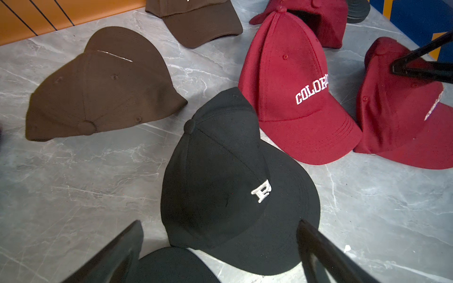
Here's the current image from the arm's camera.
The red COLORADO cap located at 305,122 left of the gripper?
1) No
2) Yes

1

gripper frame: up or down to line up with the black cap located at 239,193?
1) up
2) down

2

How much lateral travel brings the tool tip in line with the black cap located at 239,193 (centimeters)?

Right: 1.9 centimeters

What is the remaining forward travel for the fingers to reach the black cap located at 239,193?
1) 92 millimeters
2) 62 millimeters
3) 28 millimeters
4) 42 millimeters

2

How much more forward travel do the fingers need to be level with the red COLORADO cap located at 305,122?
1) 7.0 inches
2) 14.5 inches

1

